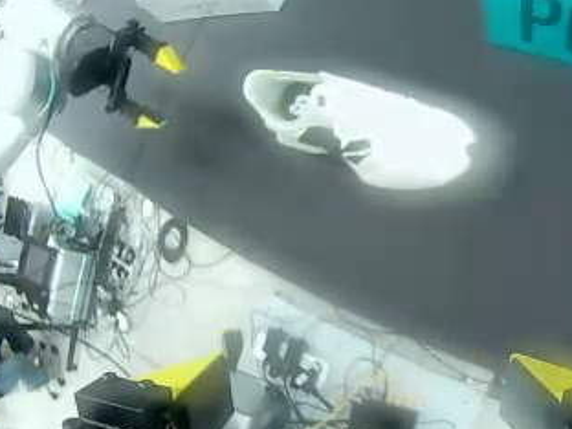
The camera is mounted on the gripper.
(1) How far from the camera would you say the spot at [378, 233] is?
A) 111 millimetres
B) 227 millimetres
C) 464 millimetres
D) 948 millimetres
Solution: C
(2) Which sits closer to the camera, the spot at [475, 121] or the spot at [406, 384], in this frame?
A) the spot at [406, 384]
B) the spot at [475, 121]
Solution: B
(3) From the viewpoint of this shot, is the spot at [147, 136] under 1800 millimetres away?
A) Yes
B) No
Solution: A
